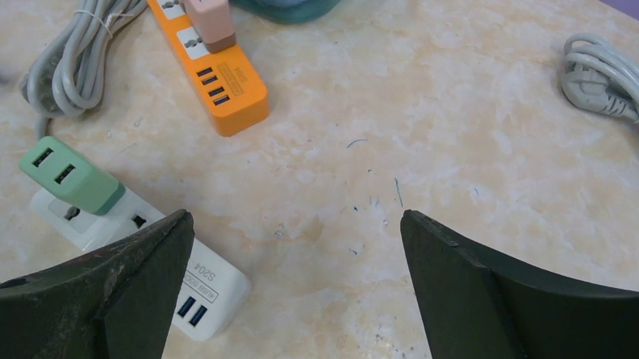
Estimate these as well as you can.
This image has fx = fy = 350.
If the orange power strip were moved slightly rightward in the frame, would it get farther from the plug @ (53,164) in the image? Yes
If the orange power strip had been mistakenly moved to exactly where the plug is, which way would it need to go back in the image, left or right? Right
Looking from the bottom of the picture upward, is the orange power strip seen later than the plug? Yes
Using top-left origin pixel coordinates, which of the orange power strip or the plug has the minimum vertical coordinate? The orange power strip
